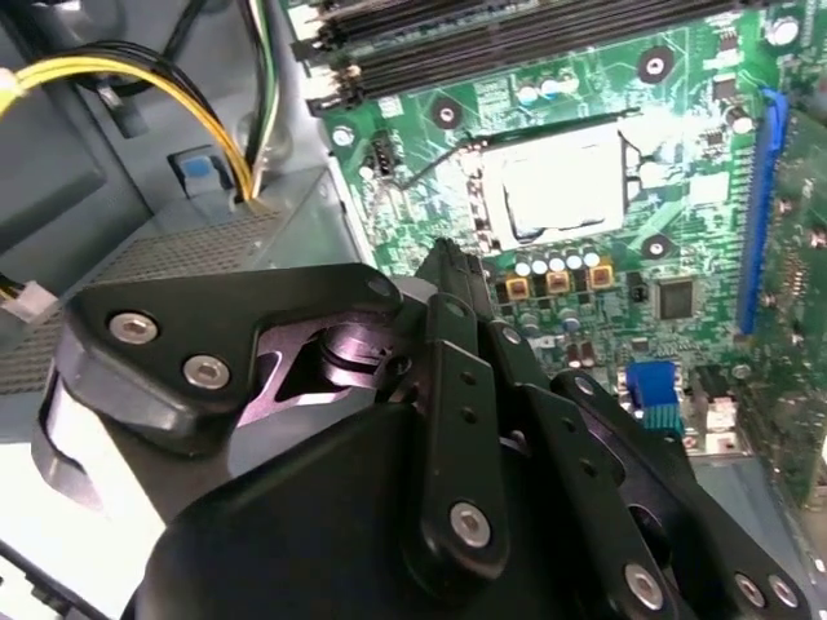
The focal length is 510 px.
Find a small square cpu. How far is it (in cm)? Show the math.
Location: (562, 181)
Endpoints: (484, 203), (623, 174)
Size in pixels = √((623 − 484)² + (203 − 174)²) = 142 px
Physical size ≈ 5.5 cm
Distance = focal length × physical size / size in pixels = 510 × 5.5 / 142 = 19.8 cm
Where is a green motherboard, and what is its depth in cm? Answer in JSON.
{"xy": [698, 116], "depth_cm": 18.7}
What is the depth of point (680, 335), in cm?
24.6
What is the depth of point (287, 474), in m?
0.066
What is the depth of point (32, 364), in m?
0.153
